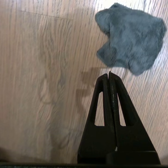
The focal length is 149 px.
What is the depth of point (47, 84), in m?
0.391
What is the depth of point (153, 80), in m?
0.371
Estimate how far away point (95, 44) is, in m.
0.354
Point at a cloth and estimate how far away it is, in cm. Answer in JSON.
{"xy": [131, 37], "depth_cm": 29.0}
